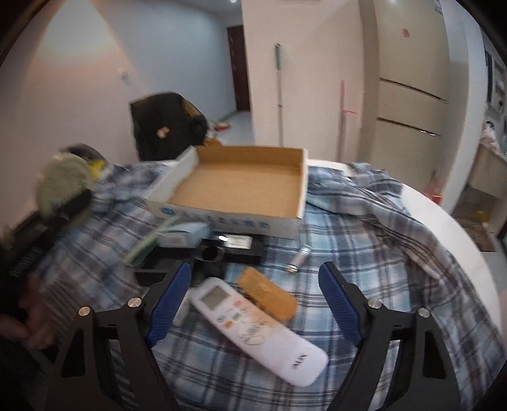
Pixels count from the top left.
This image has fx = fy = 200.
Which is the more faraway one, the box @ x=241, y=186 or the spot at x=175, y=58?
Looks like the spot at x=175, y=58.

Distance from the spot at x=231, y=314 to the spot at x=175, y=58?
It comes to 306.2 cm.

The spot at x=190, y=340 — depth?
15.5 cm, roughly.

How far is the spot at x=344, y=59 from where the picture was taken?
Looks like 103.2 cm.

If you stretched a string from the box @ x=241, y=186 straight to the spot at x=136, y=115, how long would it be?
Straight line: 144.5 cm.

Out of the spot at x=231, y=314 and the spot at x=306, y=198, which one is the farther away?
Farther: the spot at x=306, y=198

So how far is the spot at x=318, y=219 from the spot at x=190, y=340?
It's about 23.1 cm.

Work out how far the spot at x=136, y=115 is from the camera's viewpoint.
Its depth is about 121.3 cm.

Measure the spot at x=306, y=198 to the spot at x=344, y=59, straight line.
That's roughly 149.2 cm.

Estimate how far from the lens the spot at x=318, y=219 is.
About 27.7 cm.

